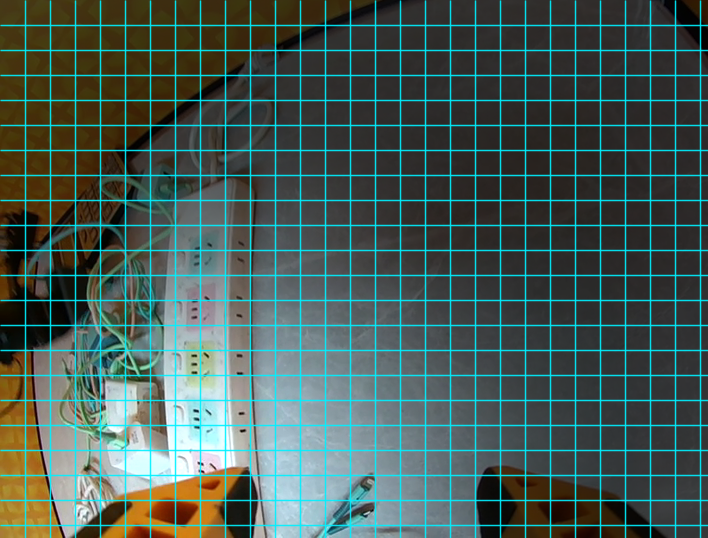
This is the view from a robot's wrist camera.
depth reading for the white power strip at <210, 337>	25.3 centimetres
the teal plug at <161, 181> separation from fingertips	36.1 centimetres
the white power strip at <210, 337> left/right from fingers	11.5 centimetres left
